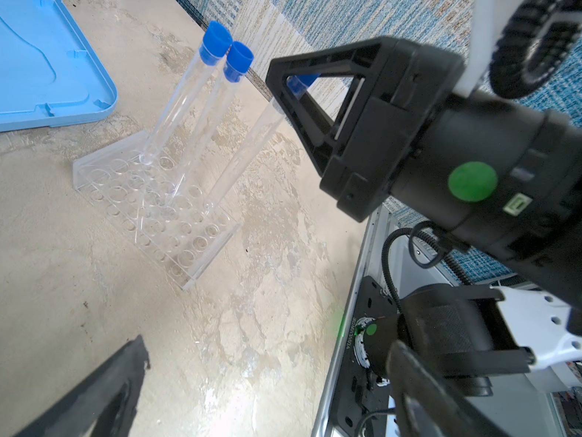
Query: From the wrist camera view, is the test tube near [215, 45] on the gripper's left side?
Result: yes
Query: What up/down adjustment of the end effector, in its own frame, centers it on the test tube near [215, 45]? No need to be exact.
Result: Looks like 11 centimeters up.
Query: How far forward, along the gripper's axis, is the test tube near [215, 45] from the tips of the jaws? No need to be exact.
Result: Still 12 centimeters.
